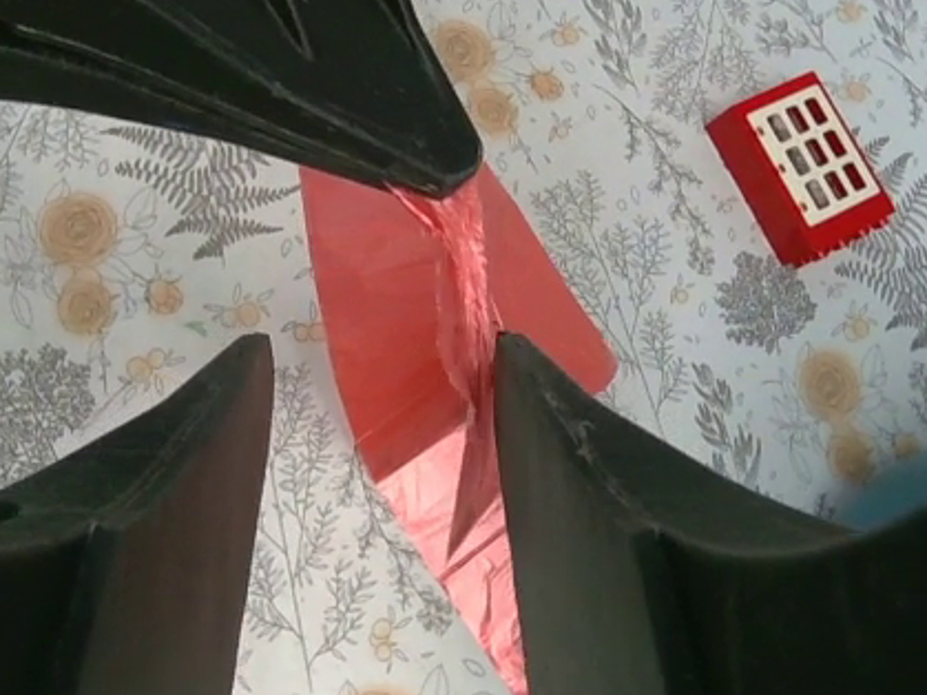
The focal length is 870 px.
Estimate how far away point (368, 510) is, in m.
0.44
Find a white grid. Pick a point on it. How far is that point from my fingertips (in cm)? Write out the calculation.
Where the fingertips would meet: at (382, 354), depth ≈ 14.9 cm
White grid: at (819, 164), depth ≈ 49.7 cm
Ahead = object depth - fingertip depth = 49.7 - 14.9 = 34.8 cm
Right of the fingertips ≈ 24.8 cm
Down from the fingertips ≈ -6.4 cm
Straight-line distance = sqrt(ahead^2 + right^2 + down^2) = sqrt(34.8^2 + 24.8^2 + (-6.4)^2) = 43.2 cm
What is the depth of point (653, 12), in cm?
54.5
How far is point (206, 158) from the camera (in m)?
0.47
